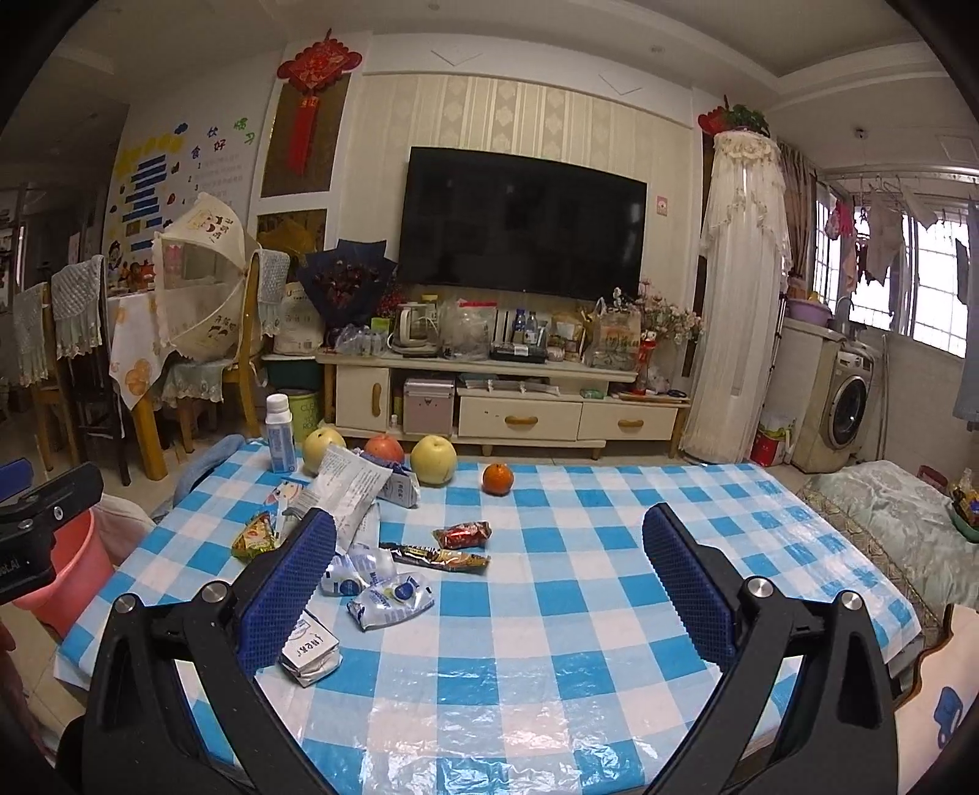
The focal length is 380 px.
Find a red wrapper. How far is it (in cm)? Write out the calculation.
Pixel: (462, 534)
Endpoints: (435, 539), (491, 532)
Apparent size = sqrt((491 - 435)^2 + (539 - 532)^2) = 56 px
Actual size ≈ 7.5 cm
Distance from the camera = focal length * actual size / apparent size = 380 * 7.5 / 56 = 50.9 cm
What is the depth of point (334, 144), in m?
1.469
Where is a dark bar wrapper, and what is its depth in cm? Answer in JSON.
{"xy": [441, 557], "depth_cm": 44.2}
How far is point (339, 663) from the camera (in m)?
0.270
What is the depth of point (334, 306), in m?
1.503
